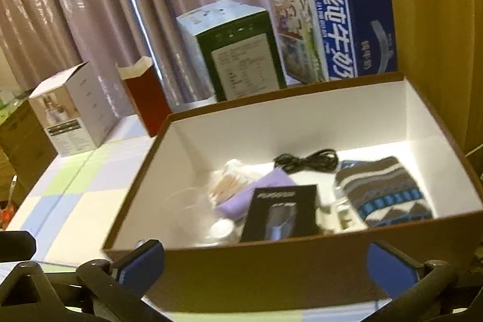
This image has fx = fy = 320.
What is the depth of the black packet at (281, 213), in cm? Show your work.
Physical span ≈ 7.9 cm
Edge pixels: (247, 215), (316, 211)
Span in the image = √((316 − 247)² + (215 − 211)²) = 69 px
Depth = focal length × physical span ÷ span in the image = 320 × 7.9 ÷ 69 = 36.6 cm
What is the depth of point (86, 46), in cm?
142.4
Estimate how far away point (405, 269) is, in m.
0.100
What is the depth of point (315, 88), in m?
0.416
